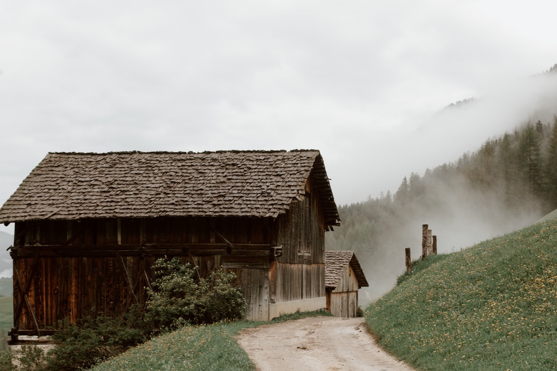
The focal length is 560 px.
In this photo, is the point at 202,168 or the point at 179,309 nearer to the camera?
the point at 179,309

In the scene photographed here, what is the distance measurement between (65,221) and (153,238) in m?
4.49

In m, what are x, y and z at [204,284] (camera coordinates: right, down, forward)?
(-3.12, 4.18, 23.39)

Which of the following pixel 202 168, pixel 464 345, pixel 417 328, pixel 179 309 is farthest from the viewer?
pixel 202 168

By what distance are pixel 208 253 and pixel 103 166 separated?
333 inches

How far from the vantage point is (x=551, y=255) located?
17.1 metres

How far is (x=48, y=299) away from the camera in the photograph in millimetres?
25826

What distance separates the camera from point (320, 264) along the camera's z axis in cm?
3323

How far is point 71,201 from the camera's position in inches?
1026

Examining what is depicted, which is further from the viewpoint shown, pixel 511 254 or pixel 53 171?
pixel 53 171

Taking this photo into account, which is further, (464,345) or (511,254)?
(511,254)

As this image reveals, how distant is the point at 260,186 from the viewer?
2539 centimetres

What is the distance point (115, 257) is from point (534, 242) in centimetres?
1742

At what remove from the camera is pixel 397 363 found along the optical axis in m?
14.6

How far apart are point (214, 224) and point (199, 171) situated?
3.66 m

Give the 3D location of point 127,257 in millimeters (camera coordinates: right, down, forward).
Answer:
(-6926, 3301, 25485)

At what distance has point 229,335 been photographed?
18235 mm

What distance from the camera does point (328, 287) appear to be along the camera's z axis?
133 ft

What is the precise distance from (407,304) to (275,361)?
678 centimetres

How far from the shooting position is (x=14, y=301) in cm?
2607

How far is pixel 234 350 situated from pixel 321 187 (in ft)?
58.4

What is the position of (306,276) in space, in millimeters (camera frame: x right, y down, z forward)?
(1488, 4924, 30319)

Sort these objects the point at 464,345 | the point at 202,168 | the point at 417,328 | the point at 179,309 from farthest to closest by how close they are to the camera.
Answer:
the point at 202,168 → the point at 179,309 → the point at 417,328 → the point at 464,345
